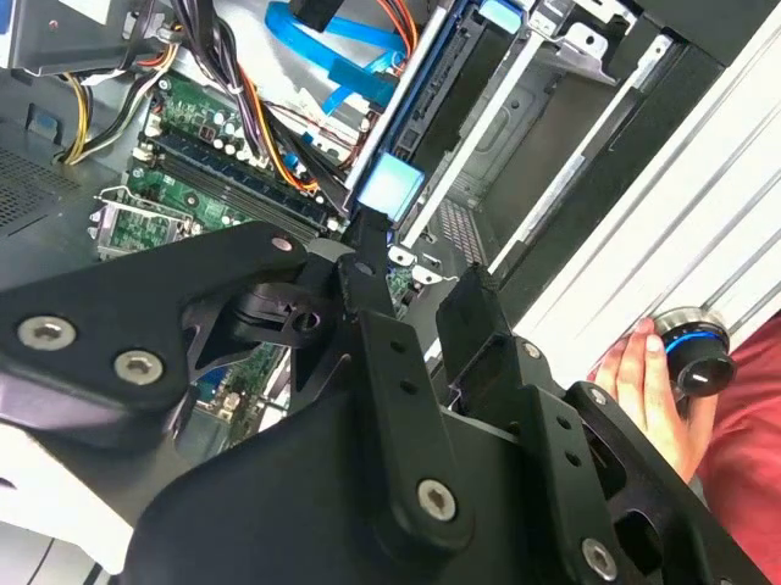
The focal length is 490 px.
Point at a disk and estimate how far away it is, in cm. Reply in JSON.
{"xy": [391, 184], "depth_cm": 22.4}
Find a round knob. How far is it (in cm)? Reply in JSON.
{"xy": [688, 346], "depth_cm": 40.8}
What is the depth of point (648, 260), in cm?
40.9
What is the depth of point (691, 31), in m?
0.174
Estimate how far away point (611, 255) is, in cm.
40.8
